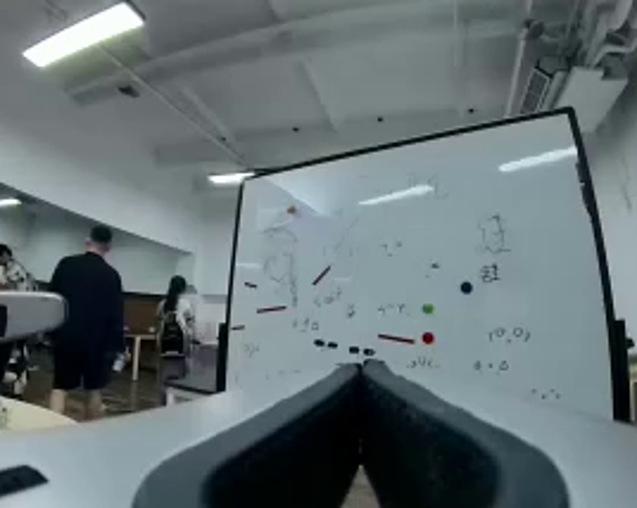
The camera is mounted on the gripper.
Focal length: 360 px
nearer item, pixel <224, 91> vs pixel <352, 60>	Pixel <352, 60>.
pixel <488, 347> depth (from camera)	0.83 metres.
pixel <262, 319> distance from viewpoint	1.23 metres.
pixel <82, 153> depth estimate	3.93 metres.
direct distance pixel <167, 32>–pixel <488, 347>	3.56 metres.
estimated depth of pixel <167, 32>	2.86 metres.
